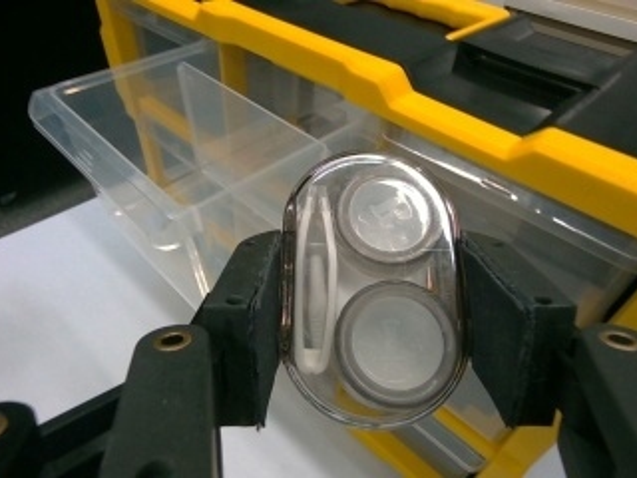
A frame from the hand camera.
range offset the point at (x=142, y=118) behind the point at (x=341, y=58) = 50 millimeters
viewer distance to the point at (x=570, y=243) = 164 millimeters
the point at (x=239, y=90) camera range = 274 millimeters
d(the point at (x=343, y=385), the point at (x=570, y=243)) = 130 millimeters
